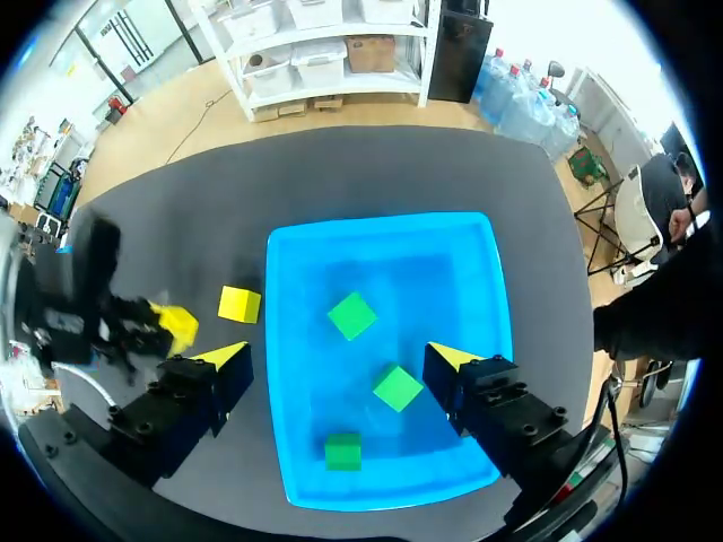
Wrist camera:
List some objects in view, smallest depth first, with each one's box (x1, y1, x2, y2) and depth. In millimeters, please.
green cube: [324, 434, 362, 471], 155 mm
green cube: [374, 366, 424, 412], 163 mm
green cube: [328, 292, 377, 341], 182 mm
blue plastic tray: [265, 212, 512, 512], 215 mm
large water bottle: [480, 64, 522, 126], 853 mm
white plastic bin: [242, 46, 294, 97], 938 mm

